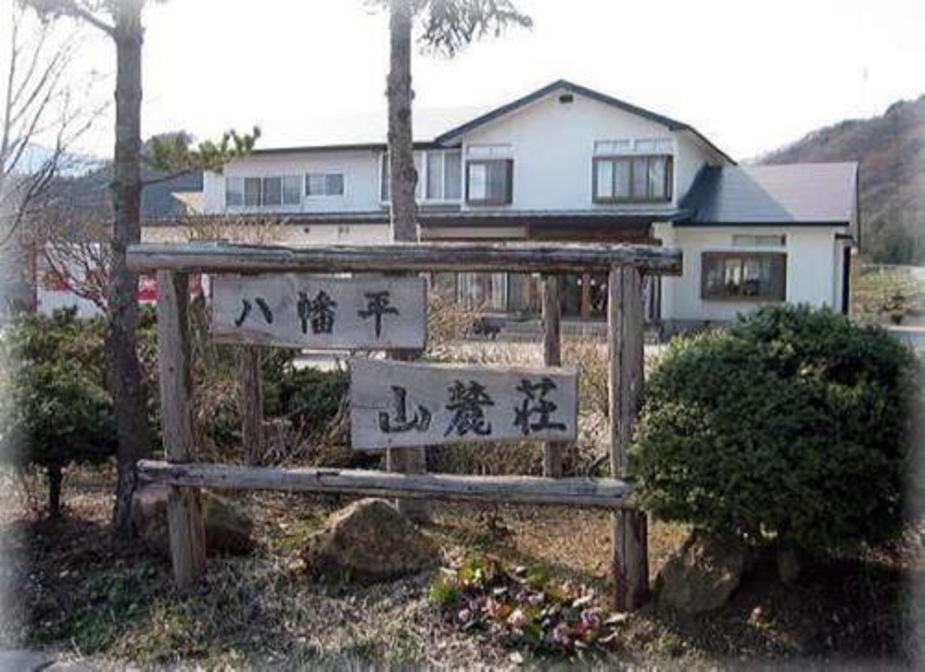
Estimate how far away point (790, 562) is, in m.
4.121
